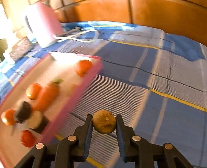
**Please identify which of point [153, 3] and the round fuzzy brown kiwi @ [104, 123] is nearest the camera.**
round fuzzy brown kiwi @ [104, 123]

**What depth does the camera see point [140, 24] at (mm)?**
392

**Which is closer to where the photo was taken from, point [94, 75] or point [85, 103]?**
point [85, 103]

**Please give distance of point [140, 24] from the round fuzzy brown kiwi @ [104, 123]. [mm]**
441

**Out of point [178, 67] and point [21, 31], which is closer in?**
point [178, 67]

